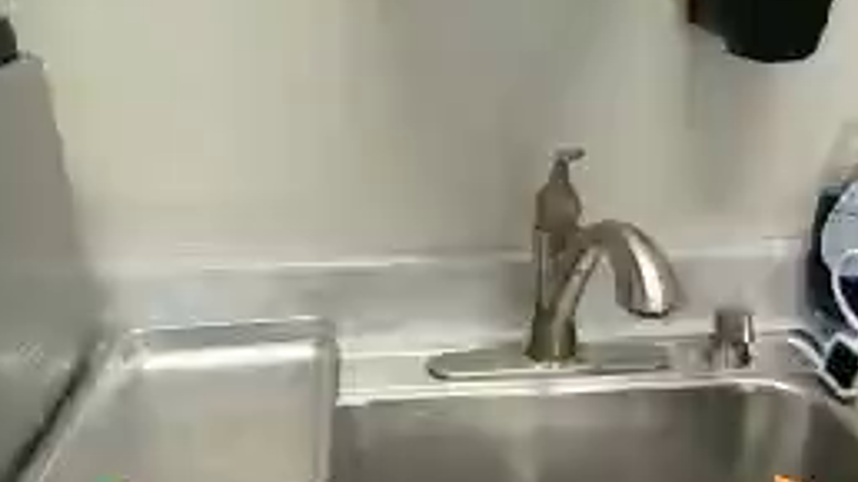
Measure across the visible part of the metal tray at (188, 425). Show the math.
Actual size ≈ 24.5 cm
Endpoints: (53, 433), (329, 417)
Size in the image = sqrt((329 - 53)^2 + (433 - 417)^2) = 276 px
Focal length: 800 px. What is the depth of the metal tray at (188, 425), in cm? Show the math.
Distance = focal length * actual size / size in the image = 800 * 24.5 / 276 = 71.0 cm
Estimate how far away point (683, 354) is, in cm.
87.2
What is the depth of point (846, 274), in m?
0.852
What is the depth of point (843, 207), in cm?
84.2
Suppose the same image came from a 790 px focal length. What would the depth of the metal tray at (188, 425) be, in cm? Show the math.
Distance = focal length * actual size / size in the image = 790 * 24.5 / 276 = 70.1 cm
